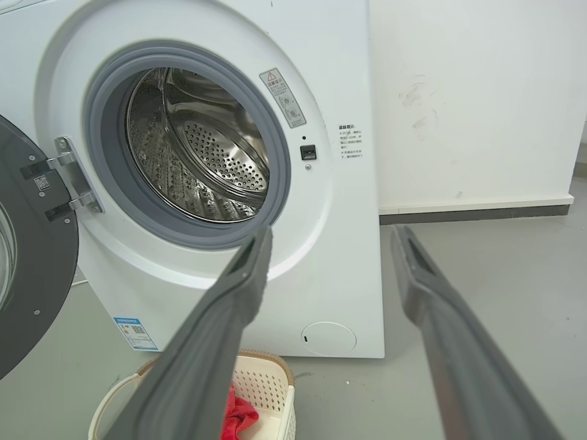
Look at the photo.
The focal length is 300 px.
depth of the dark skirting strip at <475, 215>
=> 104.1 cm
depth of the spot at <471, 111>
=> 88.7 cm
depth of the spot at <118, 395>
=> 53.3 cm
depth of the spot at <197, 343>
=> 6.9 cm
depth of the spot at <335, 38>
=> 35.5 cm
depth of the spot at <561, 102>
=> 82.2 cm
